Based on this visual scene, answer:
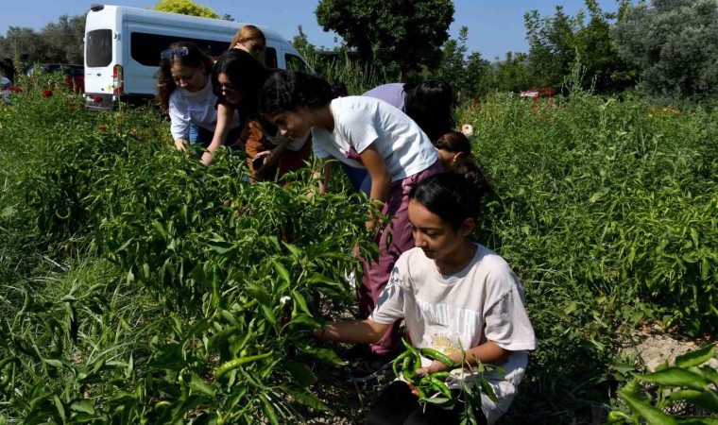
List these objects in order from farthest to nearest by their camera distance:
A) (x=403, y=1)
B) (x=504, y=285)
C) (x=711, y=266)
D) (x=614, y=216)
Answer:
(x=403, y=1) > (x=614, y=216) > (x=711, y=266) > (x=504, y=285)

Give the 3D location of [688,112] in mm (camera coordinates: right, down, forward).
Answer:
(2896, -877, 6086)

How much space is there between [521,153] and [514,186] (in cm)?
97

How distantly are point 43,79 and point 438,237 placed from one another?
541cm

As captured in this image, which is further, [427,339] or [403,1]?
[403,1]

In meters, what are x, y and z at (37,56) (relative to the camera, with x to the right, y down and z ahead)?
(-15.50, -7.54, 33.34)

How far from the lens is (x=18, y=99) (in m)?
5.56

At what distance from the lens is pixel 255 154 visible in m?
3.79

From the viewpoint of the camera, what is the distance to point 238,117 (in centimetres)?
368

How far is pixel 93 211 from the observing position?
2750 millimetres

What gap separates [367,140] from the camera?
2.55 metres

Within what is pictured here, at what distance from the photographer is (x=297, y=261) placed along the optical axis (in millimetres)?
1761

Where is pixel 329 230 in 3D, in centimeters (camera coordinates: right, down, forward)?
(-10, 6, 221)

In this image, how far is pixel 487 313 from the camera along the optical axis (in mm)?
2039

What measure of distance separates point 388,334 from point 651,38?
1261cm

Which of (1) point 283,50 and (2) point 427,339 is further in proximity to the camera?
(1) point 283,50

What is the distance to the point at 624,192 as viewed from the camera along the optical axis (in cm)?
330

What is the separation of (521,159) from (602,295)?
1.49m

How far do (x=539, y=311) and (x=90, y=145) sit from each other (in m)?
2.33

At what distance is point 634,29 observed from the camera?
1391cm

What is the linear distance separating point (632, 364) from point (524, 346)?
0.92 m

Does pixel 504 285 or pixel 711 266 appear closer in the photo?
pixel 504 285

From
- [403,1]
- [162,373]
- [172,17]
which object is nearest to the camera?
[162,373]
